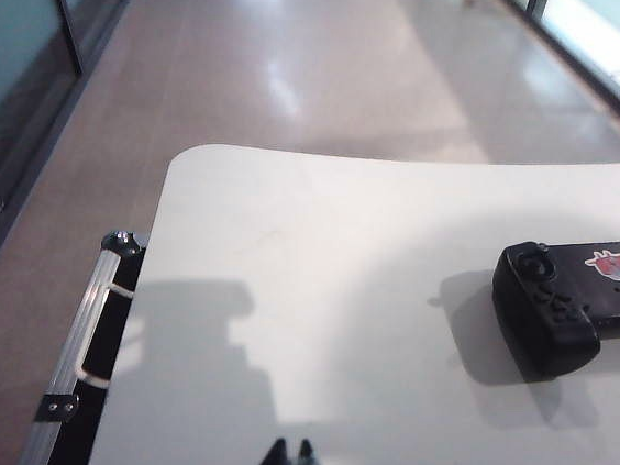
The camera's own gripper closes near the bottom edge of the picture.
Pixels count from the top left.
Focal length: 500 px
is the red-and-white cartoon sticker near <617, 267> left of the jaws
no
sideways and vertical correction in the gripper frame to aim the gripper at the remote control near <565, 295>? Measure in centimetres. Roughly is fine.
right: 17 centimetres, down: 12 centimetres
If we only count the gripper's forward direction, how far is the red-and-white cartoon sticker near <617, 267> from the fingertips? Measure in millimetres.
293 millimetres
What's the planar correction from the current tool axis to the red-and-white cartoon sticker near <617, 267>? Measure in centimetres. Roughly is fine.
right: 23 centimetres, down: 13 centimetres
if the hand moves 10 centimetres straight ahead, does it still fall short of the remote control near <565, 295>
yes
